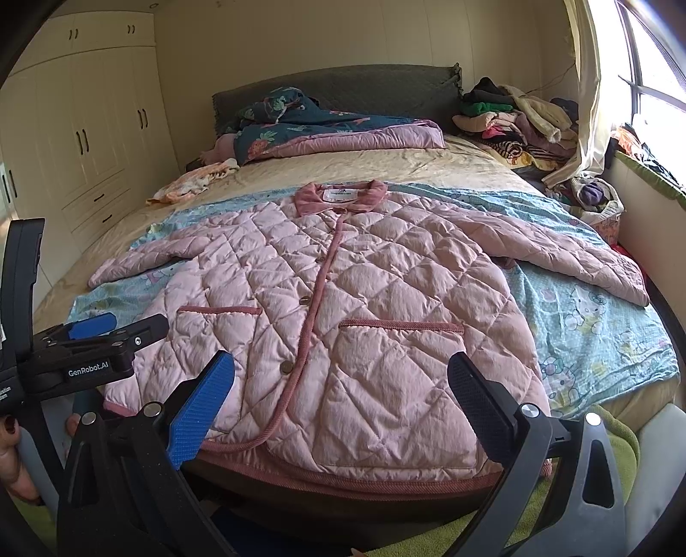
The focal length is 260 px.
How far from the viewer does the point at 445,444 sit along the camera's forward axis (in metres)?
0.182

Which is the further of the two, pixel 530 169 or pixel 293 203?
pixel 530 169

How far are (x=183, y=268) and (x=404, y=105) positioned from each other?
2064mm

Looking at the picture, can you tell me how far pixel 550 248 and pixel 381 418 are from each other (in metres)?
0.426

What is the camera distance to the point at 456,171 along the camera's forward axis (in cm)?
88.4

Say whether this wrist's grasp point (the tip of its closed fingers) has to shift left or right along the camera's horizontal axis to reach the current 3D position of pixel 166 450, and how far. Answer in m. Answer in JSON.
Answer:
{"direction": "left", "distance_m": 0.053}

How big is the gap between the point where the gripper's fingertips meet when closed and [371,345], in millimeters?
150

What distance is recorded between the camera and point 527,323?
29.1cm

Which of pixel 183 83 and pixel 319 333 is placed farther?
pixel 183 83

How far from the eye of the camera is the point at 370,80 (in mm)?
1679

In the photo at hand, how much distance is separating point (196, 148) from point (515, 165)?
116.82 inches

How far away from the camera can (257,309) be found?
1.094ft

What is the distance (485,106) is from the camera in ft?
4.357

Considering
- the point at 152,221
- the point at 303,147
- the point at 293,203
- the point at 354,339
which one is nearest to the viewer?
the point at 354,339

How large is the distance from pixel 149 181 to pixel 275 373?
2.816m

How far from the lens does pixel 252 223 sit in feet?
1.886

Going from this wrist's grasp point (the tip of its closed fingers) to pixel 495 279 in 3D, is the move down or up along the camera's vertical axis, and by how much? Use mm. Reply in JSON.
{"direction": "up", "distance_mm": 39}

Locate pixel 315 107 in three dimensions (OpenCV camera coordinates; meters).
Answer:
(-0.192, -1.318, 1.677)

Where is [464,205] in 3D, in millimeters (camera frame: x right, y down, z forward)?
(318, -196, 606)

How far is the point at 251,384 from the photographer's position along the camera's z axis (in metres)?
0.255

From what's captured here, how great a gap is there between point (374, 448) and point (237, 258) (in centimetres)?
39.0

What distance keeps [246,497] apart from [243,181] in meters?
1.174

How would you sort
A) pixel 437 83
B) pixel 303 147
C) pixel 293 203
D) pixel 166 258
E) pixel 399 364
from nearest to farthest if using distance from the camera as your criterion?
pixel 399 364 < pixel 166 258 < pixel 293 203 < pixel 303 147 < pixel 437 83

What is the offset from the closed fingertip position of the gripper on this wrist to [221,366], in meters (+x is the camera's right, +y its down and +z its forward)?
(-0.053, 0.000, -0.028)

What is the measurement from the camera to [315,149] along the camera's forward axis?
1.311 metres

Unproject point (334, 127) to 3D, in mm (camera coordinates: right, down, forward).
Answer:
(-37, -888, 1338)
